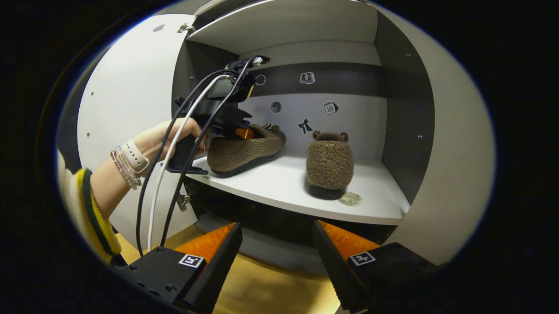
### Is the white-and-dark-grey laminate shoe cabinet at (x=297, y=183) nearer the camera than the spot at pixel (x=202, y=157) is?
Yes.

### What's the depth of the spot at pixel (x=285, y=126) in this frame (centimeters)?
Roughly 44.6 cm.

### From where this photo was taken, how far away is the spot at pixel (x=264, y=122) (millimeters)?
Roughly 471 mm.

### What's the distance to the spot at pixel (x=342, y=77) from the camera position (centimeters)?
Roughly 33.0 cm.

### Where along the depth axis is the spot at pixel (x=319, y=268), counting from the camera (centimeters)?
Roughly 20.7 cm.

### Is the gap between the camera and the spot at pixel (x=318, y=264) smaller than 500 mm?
Yes.

